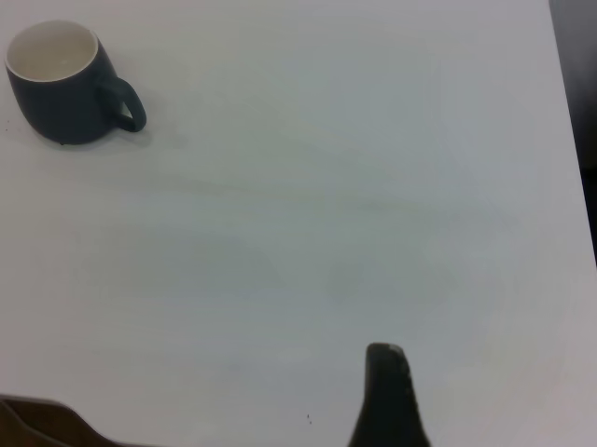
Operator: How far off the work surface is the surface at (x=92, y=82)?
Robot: 7.7 cm
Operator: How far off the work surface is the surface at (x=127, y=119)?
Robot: 2.8 cm
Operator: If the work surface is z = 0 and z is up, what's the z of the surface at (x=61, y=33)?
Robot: 9.1 cm
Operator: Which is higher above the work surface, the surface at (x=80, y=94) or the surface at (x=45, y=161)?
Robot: the surface at (x=80, y=94)
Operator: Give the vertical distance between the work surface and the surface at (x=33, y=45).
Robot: 8.6 cm
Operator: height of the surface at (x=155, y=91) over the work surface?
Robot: 0.0 cm
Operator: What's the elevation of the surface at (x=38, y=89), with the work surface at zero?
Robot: 8.3 cm
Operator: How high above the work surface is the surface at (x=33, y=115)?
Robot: 4.3 cm
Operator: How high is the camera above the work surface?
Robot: 46.3 cm
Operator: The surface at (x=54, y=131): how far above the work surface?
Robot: 2.4 cm
